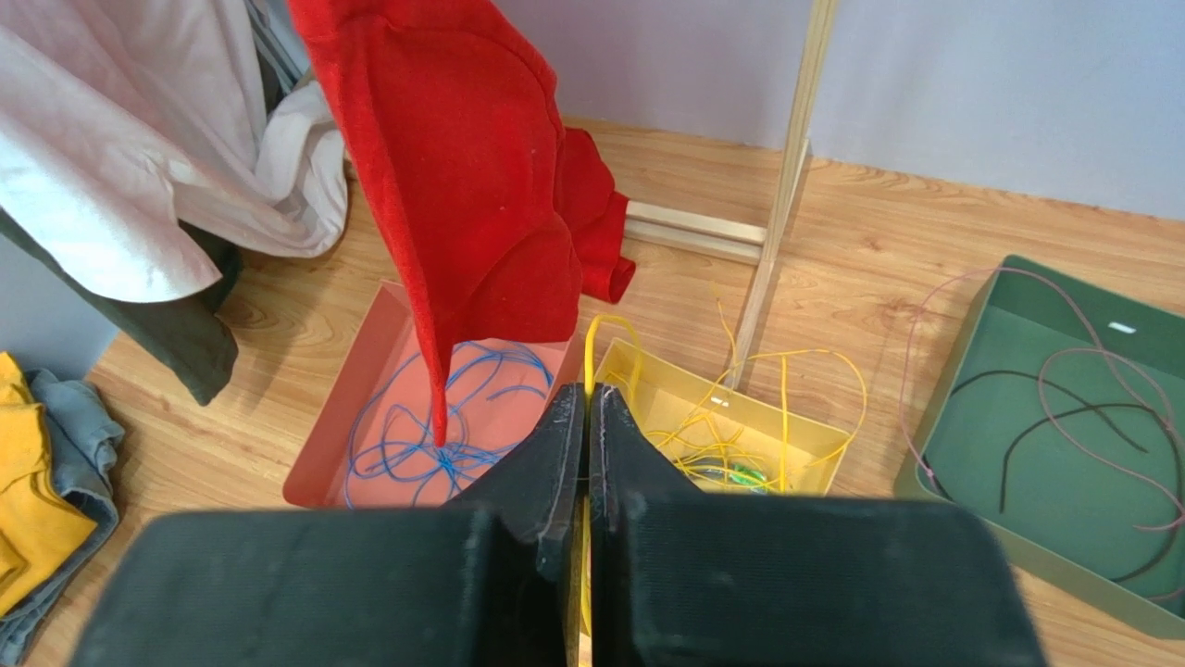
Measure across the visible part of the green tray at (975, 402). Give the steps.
Real size: about 20.7 cm
Edges: (1033, 574), (1151, 306)
Size in pixels = sqrt((1151 - 1033)^2 + (574 - 306)^2) = 293 px
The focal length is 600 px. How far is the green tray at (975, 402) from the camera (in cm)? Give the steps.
Depth = focal length * real size / size in pixels = 600 * 20.7 / 293 = 42.4 cm
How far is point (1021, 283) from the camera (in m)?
0.457
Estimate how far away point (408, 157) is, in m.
0.224
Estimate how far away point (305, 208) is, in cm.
61.1
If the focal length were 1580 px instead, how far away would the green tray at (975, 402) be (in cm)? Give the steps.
Depth = focal length * real size / size in pixels = 1580 * 20.7 / 293 = 111.6 cm
